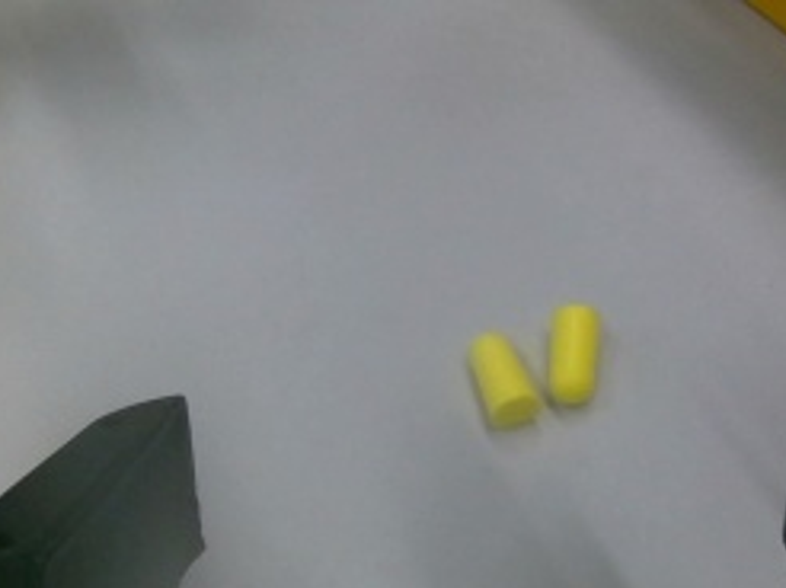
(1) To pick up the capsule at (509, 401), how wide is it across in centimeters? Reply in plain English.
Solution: The width across the capsule at (509, 401) works out to 1.2 cm.
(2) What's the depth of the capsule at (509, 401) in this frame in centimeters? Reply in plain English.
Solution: From the lens, the capsule at (509, 401) is about 16.4 cm away.
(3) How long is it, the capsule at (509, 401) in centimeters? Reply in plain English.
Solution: Lengthwise, the capsule at (509, 401) comes in at around 2.3 cm.
